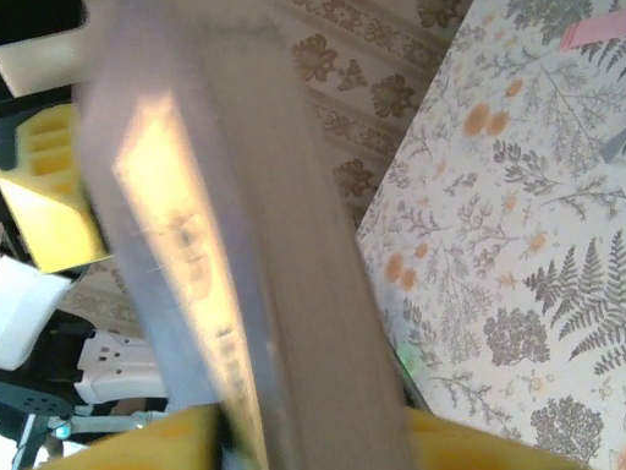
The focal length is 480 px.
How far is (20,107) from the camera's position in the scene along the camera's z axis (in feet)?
0.557

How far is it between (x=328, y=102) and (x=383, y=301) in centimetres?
31.3

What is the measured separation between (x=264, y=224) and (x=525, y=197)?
446 mm

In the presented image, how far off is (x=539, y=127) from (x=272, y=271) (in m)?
0.476

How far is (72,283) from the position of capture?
32.8cm

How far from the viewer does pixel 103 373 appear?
1.492 feet

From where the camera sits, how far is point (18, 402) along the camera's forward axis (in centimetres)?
43.2

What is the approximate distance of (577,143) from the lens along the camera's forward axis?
0.421 m

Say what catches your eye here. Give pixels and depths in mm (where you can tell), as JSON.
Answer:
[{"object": "book", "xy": [251, 231]}, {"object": "pink strap", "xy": [616, 29], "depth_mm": 420}]

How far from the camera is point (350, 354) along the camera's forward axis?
0.063m

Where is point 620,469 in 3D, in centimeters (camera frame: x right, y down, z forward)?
(19.6, 15.0, 30.9)

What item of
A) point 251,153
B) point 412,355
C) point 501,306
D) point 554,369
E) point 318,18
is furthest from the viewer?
point 318,18

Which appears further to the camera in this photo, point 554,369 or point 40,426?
point 40,426

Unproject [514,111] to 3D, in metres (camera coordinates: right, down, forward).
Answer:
(0.209, -0.128, 0.507)

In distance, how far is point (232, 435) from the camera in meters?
0.085

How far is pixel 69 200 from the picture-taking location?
125 millimetres

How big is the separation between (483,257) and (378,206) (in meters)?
0.252

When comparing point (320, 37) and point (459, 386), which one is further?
point (320, 37)
